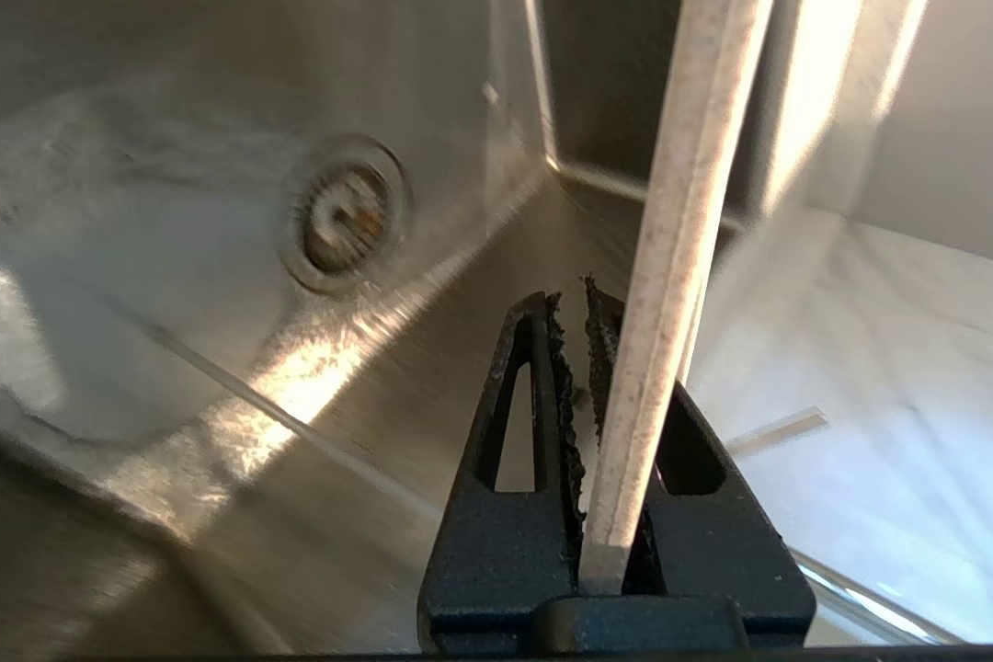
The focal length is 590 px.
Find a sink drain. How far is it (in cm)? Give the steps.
Location: (350, 194)
Endpoints: (334, 289), (359, 137)
Apparent span = sqrt((359 - 334)^2 + (289 - 137)^2) = 154 px
Physical span ≈ 11.2 cm
Distance = focal length * physical span / apparent span = 590 * 11.2 / 154 = 42.9 cm
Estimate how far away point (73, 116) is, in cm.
27.5
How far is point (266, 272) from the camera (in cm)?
39.3
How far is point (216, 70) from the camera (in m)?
0.319
